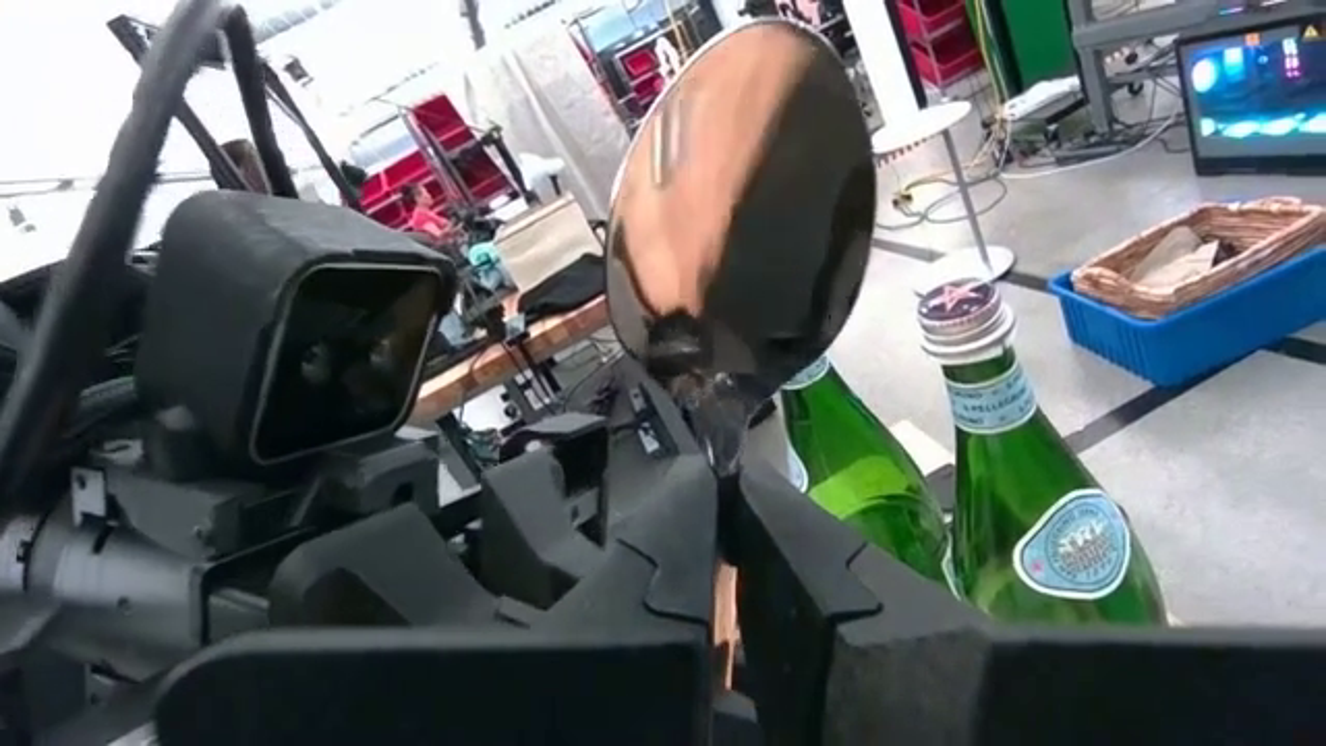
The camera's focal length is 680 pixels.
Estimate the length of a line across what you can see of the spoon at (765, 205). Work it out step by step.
True size ~ 4.3 cm
Opposite edges: (618, 178), (872, 226)
Apparent size = sqrt((872 - 618)**2 + (226 - 178)**2) = 258 px
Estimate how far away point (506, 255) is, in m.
2.309
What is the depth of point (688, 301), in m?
0.105
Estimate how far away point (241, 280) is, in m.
0.134
